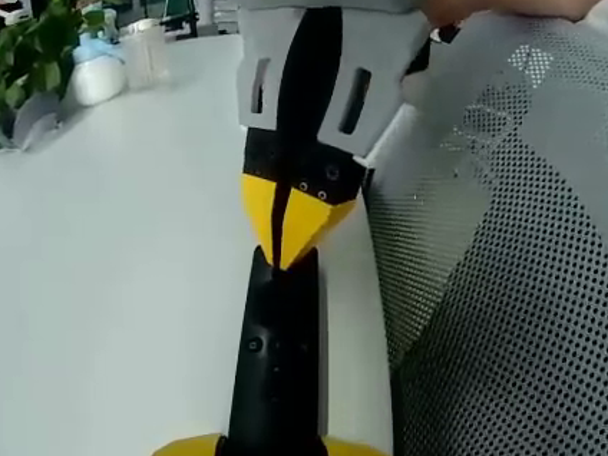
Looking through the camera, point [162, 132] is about 321 mm away.
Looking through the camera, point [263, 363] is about 129 mm away.
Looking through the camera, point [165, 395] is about 120 mm away.
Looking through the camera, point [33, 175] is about 268 mm away.
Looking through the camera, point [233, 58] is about 639 mm away.
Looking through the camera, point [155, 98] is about 425 mm away.
